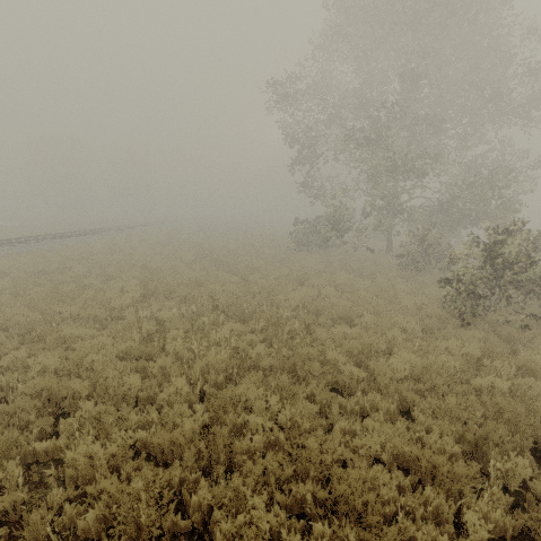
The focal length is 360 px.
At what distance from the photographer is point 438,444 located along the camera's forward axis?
5351 mm

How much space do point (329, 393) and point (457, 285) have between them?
21.3 feet

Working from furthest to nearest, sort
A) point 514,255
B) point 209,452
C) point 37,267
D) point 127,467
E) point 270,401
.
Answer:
point 37,267 → point 514,255 → point 270,401 → point 209,452 → point 127,467

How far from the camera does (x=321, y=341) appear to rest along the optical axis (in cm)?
909

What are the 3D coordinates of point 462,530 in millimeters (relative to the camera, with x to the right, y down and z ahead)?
(2179, 2964, 4015)

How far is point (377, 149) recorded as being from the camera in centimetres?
1876

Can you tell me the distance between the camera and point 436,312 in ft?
37.1

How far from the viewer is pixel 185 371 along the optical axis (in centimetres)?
718

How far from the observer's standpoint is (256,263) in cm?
2041

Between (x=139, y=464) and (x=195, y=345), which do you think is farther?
(x=195, y=345)

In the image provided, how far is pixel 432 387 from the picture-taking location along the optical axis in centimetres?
694

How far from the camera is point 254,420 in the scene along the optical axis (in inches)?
218

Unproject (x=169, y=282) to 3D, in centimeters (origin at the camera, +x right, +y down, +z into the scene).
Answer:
(-424, 57, 1513)

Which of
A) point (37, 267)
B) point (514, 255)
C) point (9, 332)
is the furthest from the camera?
point (37, 267)

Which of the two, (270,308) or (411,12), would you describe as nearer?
(270,308)

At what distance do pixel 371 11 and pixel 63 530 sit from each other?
23.9 meters

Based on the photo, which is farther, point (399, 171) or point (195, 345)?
point (399, 171)
